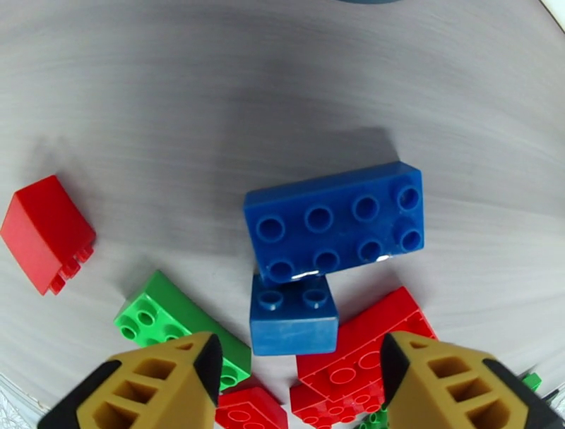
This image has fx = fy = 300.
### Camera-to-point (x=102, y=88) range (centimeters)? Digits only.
9.4

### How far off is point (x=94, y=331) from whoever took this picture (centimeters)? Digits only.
12.8

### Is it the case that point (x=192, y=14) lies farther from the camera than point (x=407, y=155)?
no

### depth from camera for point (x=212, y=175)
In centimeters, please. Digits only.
10.9

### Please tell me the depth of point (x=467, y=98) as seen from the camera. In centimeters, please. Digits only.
10.7

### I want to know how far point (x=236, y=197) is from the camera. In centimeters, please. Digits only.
11.3

